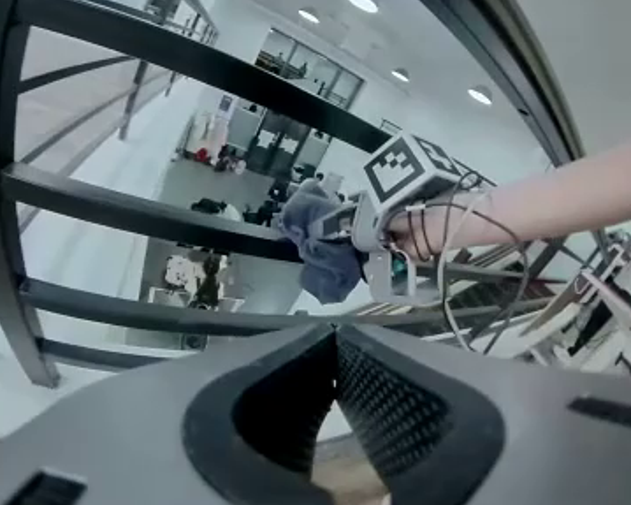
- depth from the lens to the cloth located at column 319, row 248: 12.9 in.
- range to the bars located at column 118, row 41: 5.9 in.
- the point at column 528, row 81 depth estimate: 10.9 in.
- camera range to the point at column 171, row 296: 136.8 in.
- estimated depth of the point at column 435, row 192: 9.4 in.
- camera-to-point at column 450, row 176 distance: 8.9 in.
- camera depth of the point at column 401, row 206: 9.7 in.
